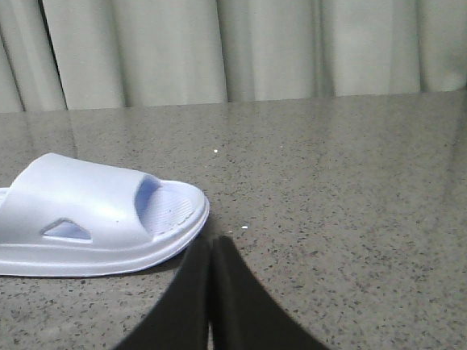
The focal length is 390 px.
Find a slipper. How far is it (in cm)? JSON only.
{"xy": [72, 218], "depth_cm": 24.6}
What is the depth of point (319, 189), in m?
0.34
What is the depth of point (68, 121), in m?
0.58
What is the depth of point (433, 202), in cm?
30.7
